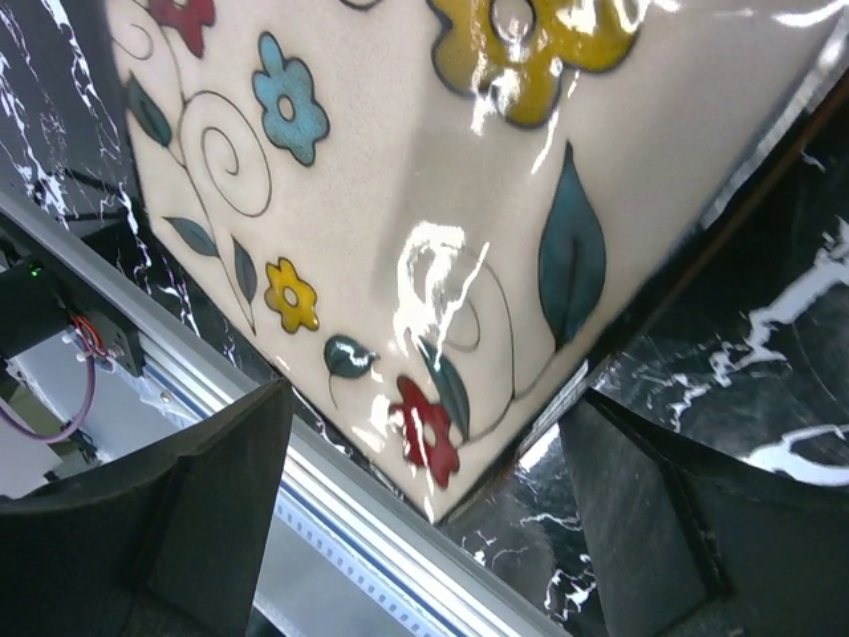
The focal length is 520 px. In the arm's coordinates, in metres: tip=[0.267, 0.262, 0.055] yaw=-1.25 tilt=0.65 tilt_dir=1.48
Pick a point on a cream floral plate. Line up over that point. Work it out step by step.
Cream floral plate: at (419, 193)
Going straight down, the gripper lands at: (475, 340)
Error right in the picture ≈ -0.022 m
Error up in the picture ≈ 0.043 m
Picture right, in the arm's axes = (cos(yaw), sin(yaw)) = (cos(-1.25), sin(-1.25)) = (0.315, -0.949)
Picture up, in the arm's axes = (-sin(yaw), cos(yaw)) = (0.949, 0.315)
Move = error right · picture right + error up · picture up = -0.022 · (0.315, -0.949) + 0.043 · (0.949, 0.315) = (0.034, 0.034) m
Goal = tip + move = (0.267, 0.262) + (0.034, 0.034) = (0.301, 0.296) m
Length of the move = √(0.034² + 0.034²) = 0.048 m
Lined up to begin with (within 0.02 m)? 0.048 ≥ 0.02, so no
